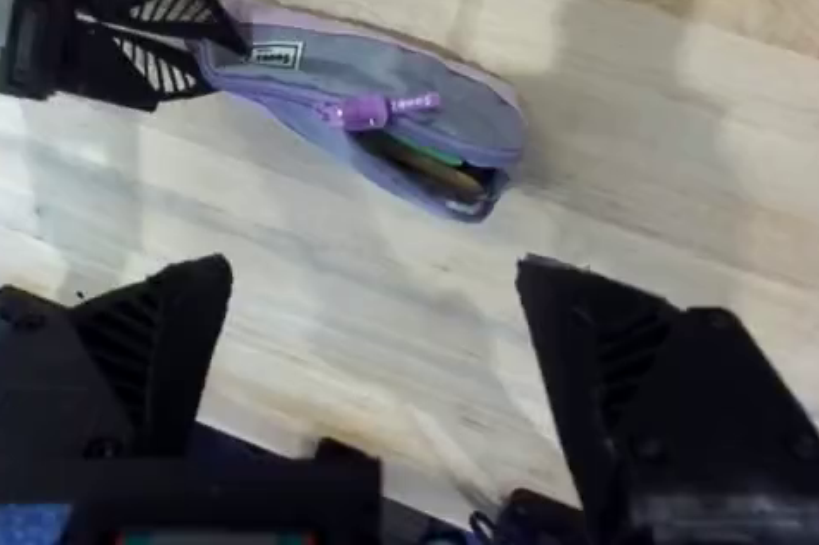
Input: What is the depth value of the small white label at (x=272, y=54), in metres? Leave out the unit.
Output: 0.379
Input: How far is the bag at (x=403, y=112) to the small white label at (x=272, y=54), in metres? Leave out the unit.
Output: 0.091
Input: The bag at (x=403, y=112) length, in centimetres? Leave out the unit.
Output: 17.2
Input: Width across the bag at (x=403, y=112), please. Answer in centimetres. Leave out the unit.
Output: 7.7
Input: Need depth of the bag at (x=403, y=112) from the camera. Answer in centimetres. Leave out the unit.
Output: 35.3
